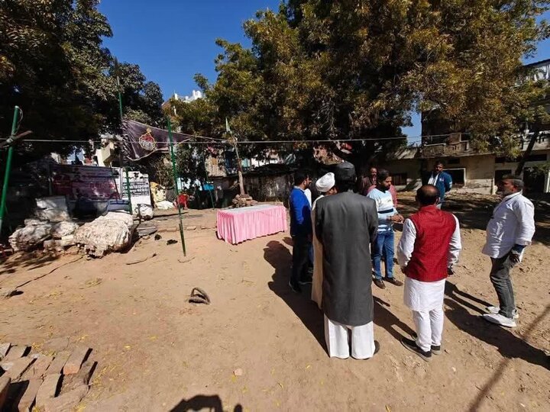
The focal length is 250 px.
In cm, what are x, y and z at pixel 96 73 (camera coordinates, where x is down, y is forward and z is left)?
(-521, 983, 701)

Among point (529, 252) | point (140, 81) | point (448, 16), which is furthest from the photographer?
point (140, 81)

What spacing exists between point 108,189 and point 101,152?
19.6 metres

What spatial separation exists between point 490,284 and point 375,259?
6.37 feet

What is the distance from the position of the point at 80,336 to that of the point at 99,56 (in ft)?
41.0

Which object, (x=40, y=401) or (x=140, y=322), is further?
(x=140, y=322)

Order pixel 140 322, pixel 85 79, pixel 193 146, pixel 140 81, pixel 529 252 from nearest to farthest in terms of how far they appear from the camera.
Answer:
pixel 140 322
pixel 529 252
pixel 85 79
pixel 140 81
pixel 193 146

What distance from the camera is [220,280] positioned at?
469cm

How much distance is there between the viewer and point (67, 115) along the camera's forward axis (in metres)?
8.28

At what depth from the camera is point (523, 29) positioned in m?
8.16

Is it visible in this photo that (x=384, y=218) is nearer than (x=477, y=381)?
No

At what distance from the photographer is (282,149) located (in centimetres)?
1362

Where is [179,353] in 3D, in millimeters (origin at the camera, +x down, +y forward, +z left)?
(1646, 2783, 1068)

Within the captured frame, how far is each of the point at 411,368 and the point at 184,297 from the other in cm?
323

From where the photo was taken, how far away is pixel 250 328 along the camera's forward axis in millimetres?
3238

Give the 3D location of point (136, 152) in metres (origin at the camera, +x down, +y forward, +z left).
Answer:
(-1.64, 7.73, 4.29)

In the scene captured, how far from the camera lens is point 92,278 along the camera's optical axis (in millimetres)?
4859

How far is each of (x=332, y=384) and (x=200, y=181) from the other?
59.5 feet

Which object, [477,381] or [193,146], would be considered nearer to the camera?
[477,381]

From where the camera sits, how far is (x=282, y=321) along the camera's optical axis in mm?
3338

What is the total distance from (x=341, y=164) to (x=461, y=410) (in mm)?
2379

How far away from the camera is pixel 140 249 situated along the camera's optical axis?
643cm

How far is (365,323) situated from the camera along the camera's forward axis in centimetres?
248
